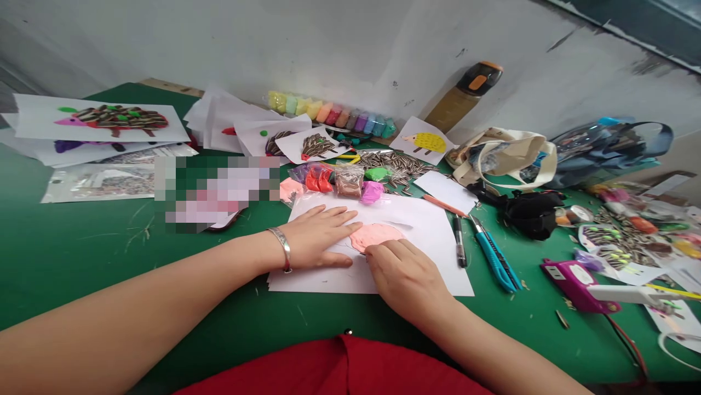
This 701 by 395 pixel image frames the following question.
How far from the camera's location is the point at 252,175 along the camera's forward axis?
11.00 inches

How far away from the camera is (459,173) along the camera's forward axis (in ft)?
1.40

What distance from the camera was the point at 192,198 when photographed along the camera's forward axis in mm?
236

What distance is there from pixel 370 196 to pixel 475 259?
242mm

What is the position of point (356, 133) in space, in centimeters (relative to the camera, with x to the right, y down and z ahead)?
(2.3, -23.5, 47.1)

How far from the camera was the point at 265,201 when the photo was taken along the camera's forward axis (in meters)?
0.29

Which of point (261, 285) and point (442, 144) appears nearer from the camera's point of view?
point (261, 285)

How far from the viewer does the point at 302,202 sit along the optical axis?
0.884 feet

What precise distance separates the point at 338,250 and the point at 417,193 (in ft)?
0.78

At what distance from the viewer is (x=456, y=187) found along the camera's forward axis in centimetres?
42.0

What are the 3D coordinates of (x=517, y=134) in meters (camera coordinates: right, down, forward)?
(0.379, -0.187, 0.380)

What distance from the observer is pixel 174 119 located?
0.29 meters

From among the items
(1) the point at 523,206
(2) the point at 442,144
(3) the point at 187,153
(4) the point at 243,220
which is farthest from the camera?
(2) the point at 442,144

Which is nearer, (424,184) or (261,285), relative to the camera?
(261,285)

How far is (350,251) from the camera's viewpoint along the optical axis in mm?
254

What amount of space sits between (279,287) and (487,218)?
44.6 centimetres

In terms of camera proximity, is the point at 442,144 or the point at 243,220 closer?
the point at 243,220

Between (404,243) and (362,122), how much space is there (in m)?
0.38

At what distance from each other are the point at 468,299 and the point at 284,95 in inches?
23.93

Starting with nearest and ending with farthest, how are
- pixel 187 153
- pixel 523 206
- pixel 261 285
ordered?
pixel 261 285 → pixel 187 153 → pixel 523 206

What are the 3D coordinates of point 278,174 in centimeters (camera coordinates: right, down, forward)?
(-12.5, -5.5, 30.3)

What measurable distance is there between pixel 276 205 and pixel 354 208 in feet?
0.46

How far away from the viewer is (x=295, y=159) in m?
0.33
